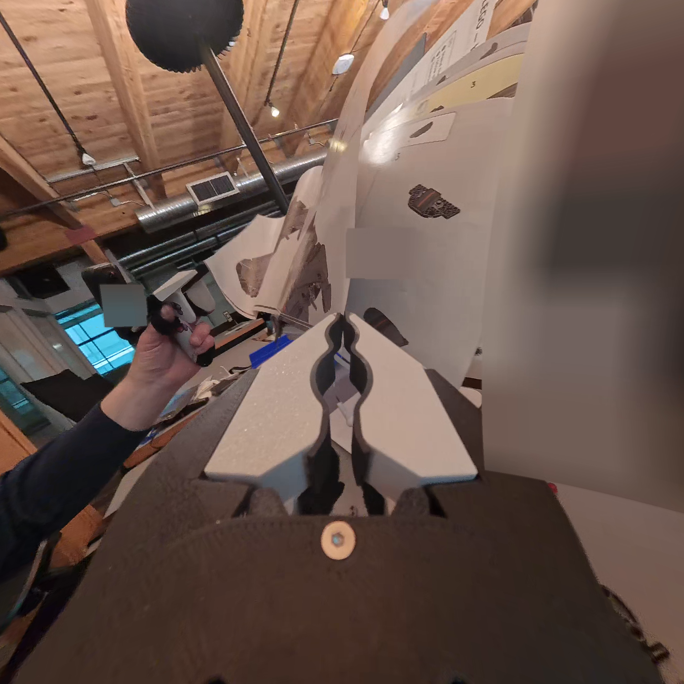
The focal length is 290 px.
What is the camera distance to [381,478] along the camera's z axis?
0.072 m

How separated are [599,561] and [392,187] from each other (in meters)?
0.289

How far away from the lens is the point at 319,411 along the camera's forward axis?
0.079 metres

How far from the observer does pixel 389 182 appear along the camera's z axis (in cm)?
22.8

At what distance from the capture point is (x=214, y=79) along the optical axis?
1.049 meters

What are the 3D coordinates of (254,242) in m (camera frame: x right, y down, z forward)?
(-0.134, -0.152, 0.439)

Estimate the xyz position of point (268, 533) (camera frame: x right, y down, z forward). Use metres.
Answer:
(-0.013, 0.033, 0.050)

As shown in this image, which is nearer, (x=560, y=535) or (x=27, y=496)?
(x=560, y=535)

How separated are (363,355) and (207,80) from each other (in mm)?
4749

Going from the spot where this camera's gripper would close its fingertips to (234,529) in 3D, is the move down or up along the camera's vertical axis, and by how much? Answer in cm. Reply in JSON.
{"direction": "down", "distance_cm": 4.8}

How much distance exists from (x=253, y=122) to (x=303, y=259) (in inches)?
222.23

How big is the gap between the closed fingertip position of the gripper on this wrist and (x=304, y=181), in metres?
0.272

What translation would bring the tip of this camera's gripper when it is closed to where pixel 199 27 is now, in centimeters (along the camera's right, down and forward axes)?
(-49.6, -107.8, 84.5)

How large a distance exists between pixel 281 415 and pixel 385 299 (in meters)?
0.155

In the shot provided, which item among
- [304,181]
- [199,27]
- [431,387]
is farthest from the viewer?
[199,27]

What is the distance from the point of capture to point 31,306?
4563mm

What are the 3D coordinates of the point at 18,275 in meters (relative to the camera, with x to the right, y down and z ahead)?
(-5.208, -1.070, 4.622)

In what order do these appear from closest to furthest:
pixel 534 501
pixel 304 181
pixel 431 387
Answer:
pixel 534 501 → pixel 431 387 → pixel 304 181

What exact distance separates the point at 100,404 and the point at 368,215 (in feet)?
1.464

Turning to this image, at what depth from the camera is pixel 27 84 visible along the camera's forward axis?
2476 mm

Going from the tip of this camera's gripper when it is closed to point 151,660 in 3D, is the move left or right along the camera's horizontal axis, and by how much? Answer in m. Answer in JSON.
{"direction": "left", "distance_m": 0.025}

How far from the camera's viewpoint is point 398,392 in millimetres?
86

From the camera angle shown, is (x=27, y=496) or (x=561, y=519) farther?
(x=27, y=496)

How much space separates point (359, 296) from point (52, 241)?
5.917m

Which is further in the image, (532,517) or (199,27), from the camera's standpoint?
(199,27)

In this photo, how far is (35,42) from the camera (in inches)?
87.52

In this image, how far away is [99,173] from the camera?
3923mm
